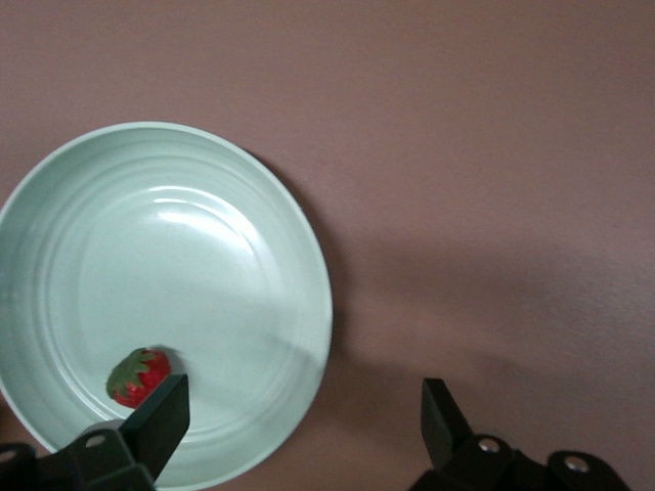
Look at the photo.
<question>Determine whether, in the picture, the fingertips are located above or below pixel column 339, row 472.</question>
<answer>above</answer>
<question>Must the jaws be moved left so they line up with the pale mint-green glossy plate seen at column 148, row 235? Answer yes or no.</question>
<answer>yes</answer>
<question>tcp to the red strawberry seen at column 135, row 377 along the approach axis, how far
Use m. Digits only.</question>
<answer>0.050</answer>
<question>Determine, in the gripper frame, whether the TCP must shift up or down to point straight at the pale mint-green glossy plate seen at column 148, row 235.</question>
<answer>up</answer>
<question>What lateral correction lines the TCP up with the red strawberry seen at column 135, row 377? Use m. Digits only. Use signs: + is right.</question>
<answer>-0.096</answer>
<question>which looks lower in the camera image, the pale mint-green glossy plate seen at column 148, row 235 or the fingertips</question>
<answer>the fingertips</answer>
